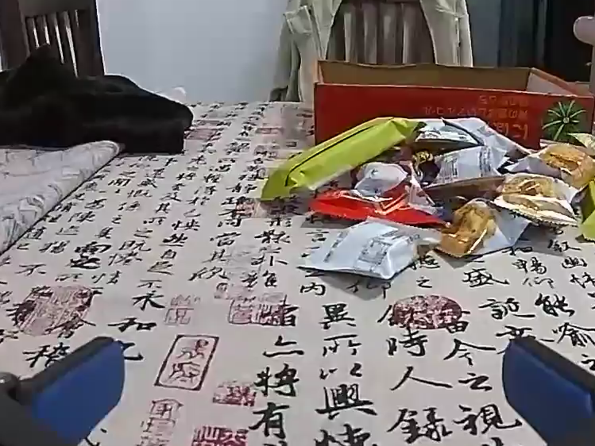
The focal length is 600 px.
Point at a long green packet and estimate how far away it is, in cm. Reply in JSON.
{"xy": [313, 168], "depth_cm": 46.6}
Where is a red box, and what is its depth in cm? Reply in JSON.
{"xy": [529, 104], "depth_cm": 63.2}
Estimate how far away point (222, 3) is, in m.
2.043
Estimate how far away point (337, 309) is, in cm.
32.8
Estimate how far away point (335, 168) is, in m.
0.472
